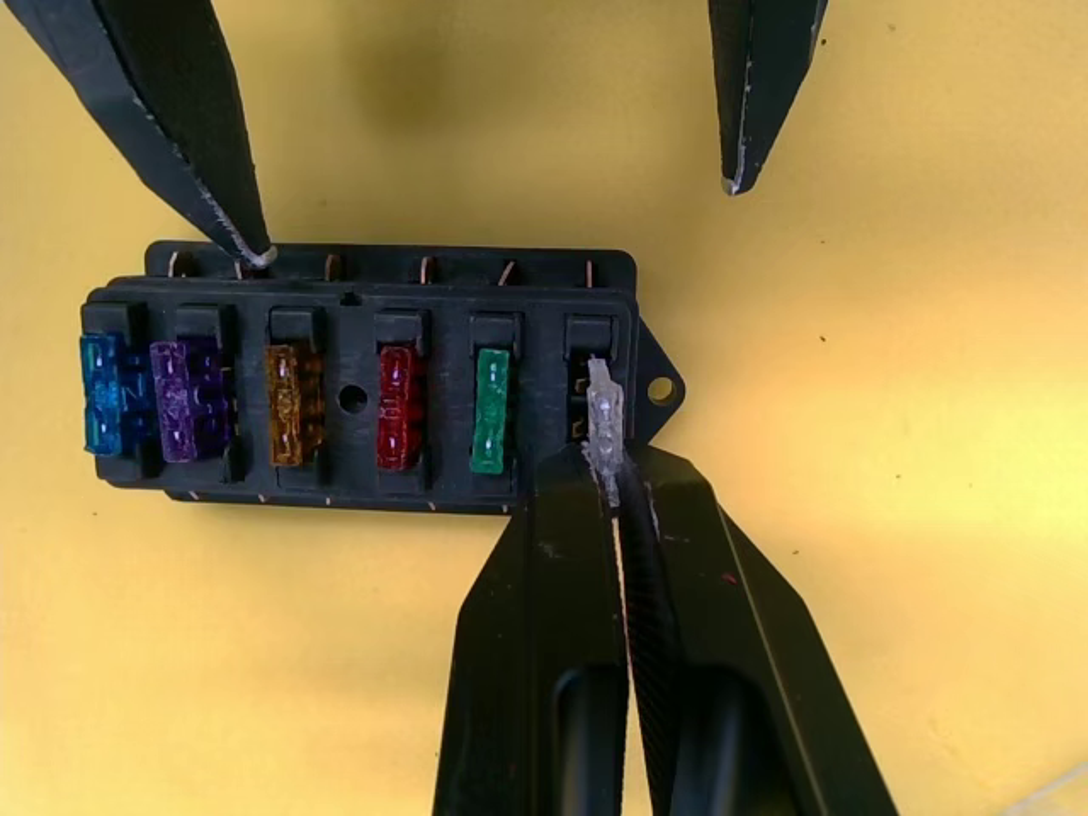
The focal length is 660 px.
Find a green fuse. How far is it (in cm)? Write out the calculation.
Location: (490, 413)
Opposite edges: (486, 473), (494, 349)
Apparent span = √((494 - 486)² + (473 - 349)²) = 124 px
Real span ≈ 2.1 cm
Distance from the camera = focal length × real span / apparent span = 660 × 2.1 / 124 = 11.2 cm
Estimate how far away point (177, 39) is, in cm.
9.0
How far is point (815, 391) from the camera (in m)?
0.134
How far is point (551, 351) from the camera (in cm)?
11.3
